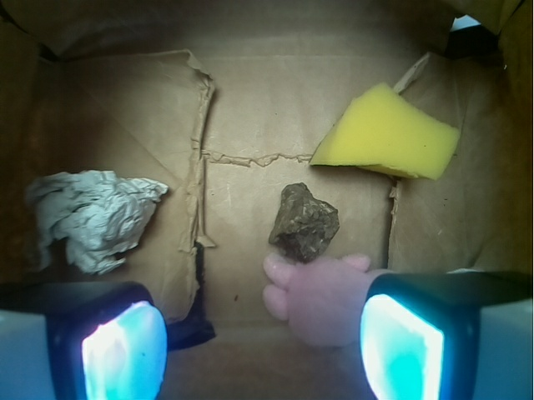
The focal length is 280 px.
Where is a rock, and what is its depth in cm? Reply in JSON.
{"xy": [304, 222], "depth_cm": 12.5}
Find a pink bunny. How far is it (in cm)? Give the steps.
Position in the image: (321, 295)
Endpoints: (325, 346), (326, 257)
Span in the image = sqrt((326 - 325)^2 + (346 - 257)^2) = 89 px
Physical span ≈ 4.2 cm
Distance = focal length * physical span / span in the image = 280 * 4.2 / 89 = 13.2 cm
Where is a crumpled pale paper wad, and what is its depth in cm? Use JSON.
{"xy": [94, 217], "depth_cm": 11.3}
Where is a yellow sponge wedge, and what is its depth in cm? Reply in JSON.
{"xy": [388, 134], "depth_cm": 12.3}
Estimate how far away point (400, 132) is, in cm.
12.2
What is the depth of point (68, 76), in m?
0.153
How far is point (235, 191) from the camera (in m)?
0.154
